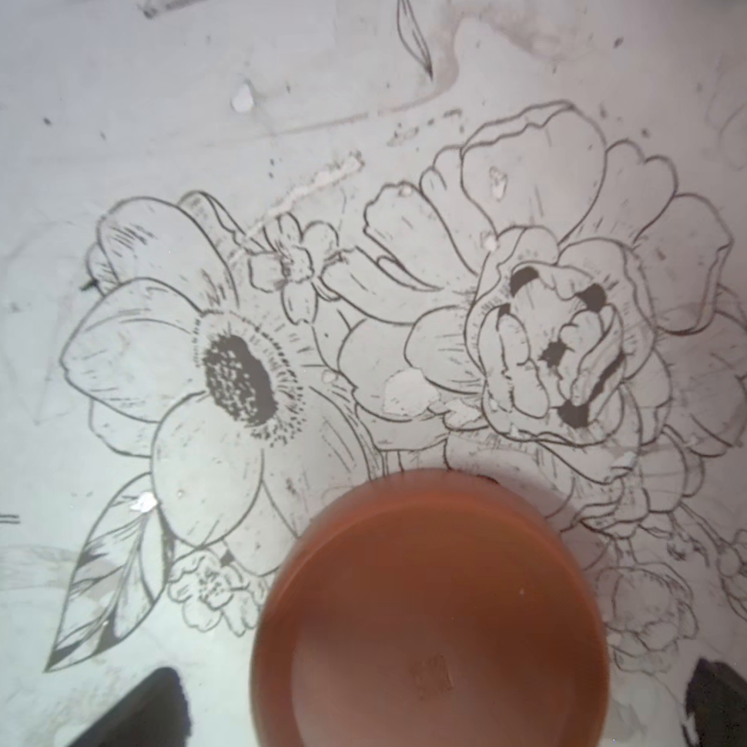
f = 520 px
axial distance tip to the brown lid @ x=428, y=671 (cm): 2
